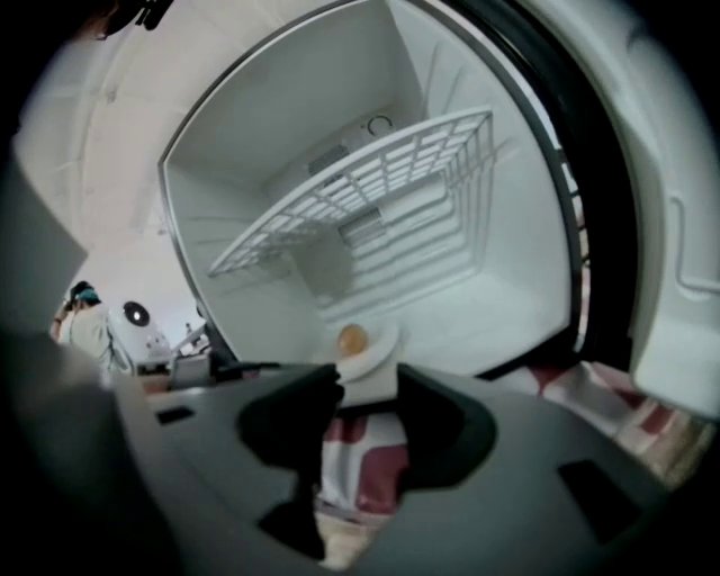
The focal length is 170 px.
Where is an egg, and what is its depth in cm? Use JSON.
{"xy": [352, 338], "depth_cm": 23.9}
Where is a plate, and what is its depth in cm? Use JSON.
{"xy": [380, 352], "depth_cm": 21.9}
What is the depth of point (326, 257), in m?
0.341
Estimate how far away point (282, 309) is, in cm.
27.9
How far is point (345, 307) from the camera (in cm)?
36.5
